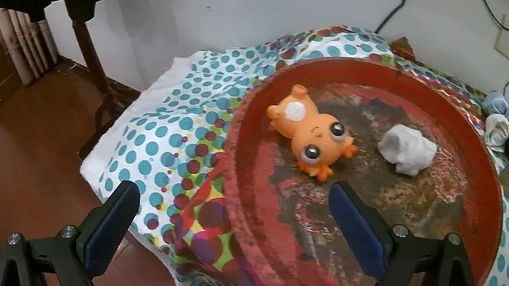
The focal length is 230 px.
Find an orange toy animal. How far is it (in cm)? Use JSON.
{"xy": [318, 137], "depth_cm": 17.7}
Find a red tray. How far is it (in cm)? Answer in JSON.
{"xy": [285, 228], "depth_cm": 16.1}
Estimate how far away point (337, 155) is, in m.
0.180
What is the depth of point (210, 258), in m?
0.150
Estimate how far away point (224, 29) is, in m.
0.609
